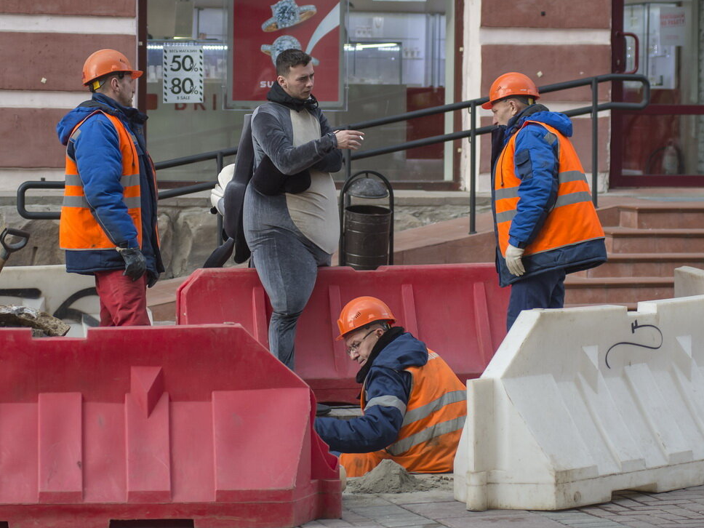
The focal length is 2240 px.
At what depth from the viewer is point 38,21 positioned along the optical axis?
847 inches

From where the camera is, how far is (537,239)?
40.5ft

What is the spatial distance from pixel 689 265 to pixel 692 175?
556cm

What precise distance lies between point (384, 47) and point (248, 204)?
10.4 m

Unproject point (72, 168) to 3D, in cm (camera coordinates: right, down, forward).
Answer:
(-149, -51, 1188)

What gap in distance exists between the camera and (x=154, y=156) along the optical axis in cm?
2306

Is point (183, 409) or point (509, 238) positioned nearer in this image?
point (183, 409)

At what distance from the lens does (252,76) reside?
2305 centimetres

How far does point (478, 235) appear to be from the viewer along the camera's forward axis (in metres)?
18.9

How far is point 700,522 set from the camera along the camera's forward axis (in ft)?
30.7

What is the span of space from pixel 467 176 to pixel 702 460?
40.6 feet

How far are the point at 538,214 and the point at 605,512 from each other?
2.71m

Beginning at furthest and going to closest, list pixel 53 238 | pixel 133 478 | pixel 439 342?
pixel 53 238, pixel 439 342, pixel 133 478

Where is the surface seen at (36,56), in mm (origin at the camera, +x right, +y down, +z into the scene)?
(-3038, -2001, 21547)

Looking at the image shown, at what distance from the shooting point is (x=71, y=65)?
70.8 ft

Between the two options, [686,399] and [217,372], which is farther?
[686,399]

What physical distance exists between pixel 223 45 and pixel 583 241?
36.9 ft

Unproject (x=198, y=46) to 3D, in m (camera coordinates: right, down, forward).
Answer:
(-1.58, -2.24, 22.98)

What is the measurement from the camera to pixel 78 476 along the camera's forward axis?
9.21 m

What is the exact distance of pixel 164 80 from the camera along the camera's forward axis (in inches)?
903

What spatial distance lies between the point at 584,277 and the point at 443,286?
3880 millimetres

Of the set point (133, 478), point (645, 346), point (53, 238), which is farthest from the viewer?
point (53, 238)

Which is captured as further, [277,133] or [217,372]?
[277,133]
